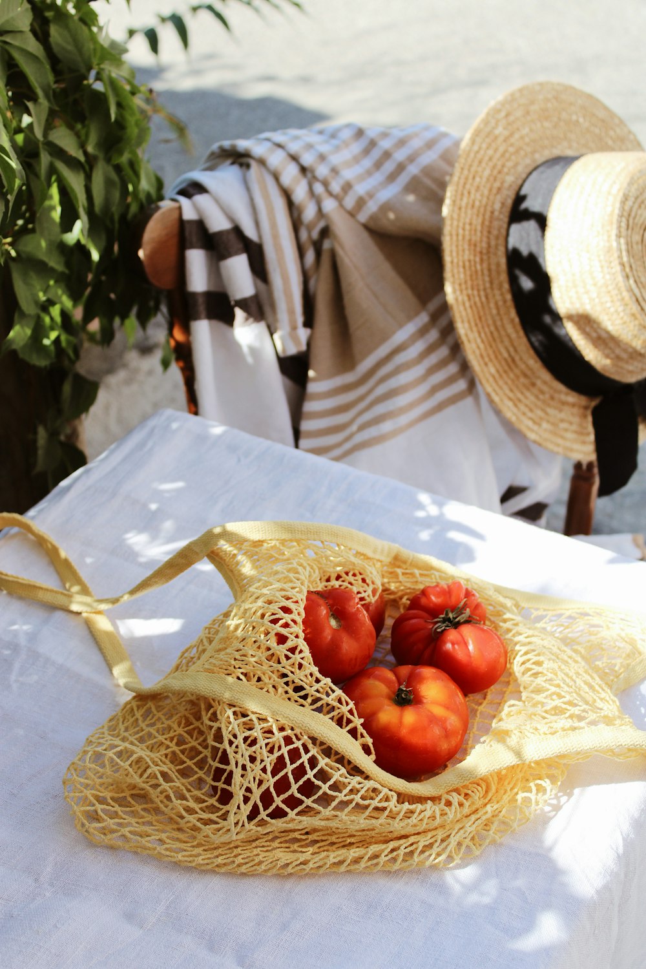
Do you know how wide the red tomato near (x=409, y=717) is? Round it.
0.1 metres

In this image, which is closer: the red tomato near (x=409, y=717) or the green leaf near (x=73, y=184)?
The red tomato

